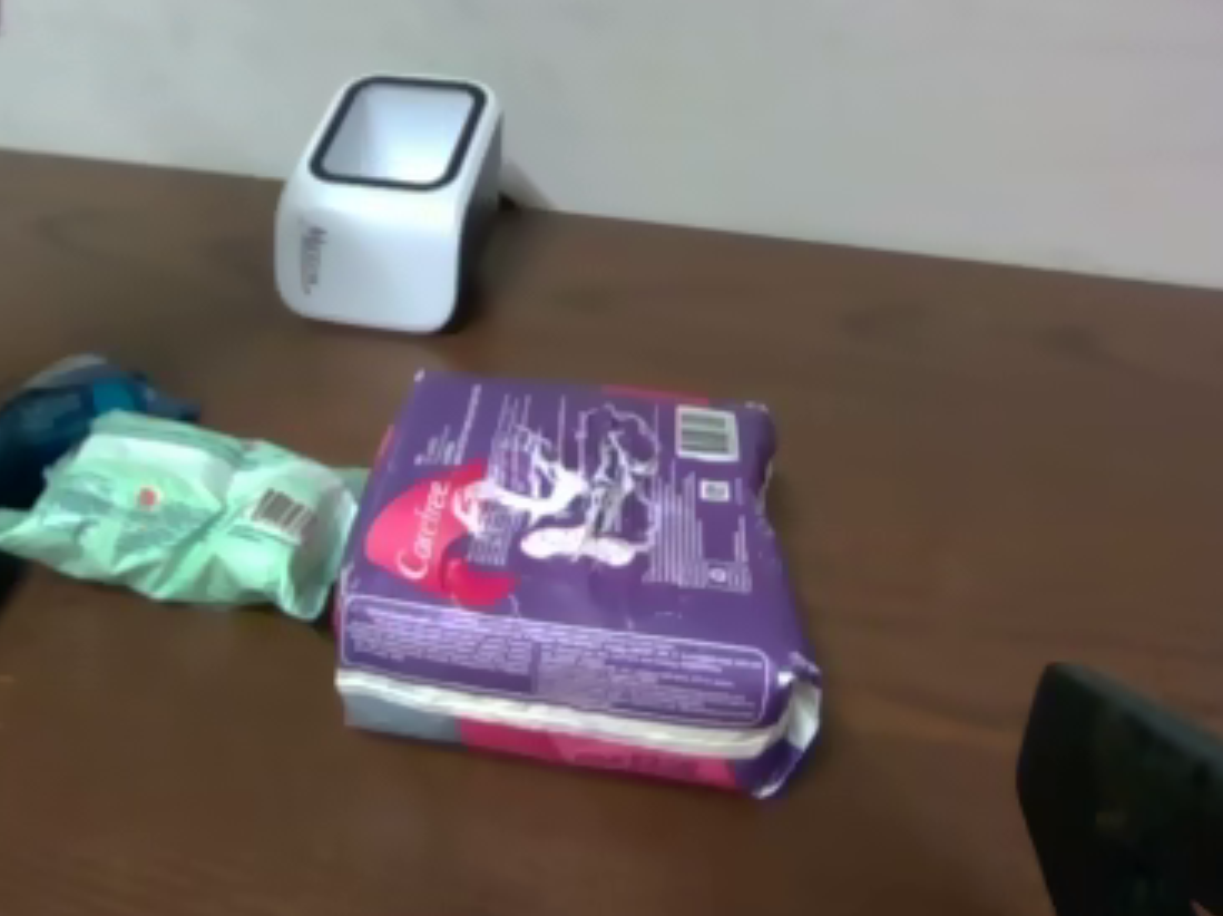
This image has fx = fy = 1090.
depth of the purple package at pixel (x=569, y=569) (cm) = 28.2
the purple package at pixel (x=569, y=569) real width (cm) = 11.5
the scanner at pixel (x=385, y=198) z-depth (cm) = 47.7
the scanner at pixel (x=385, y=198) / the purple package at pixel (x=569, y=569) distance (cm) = 24.2
